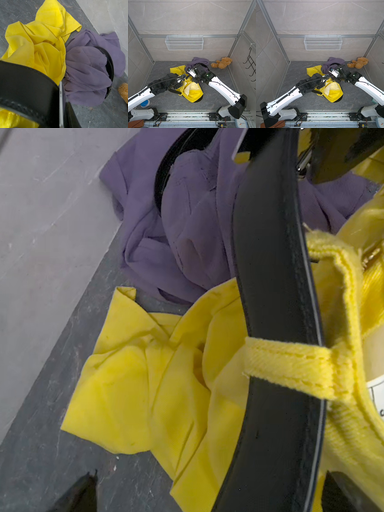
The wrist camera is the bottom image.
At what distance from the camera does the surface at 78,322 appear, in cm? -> It's about 59.4 centimetres away.
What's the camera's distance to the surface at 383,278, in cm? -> Its depth is about 10.5 centimetres.
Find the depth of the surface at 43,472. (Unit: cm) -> The surface at 43,472 sits about 54.4 centimetres away.
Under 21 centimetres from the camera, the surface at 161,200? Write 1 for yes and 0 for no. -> 0
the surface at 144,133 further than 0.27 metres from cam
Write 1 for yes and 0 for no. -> 1
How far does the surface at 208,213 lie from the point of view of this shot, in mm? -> I'd say 352 millimetres.
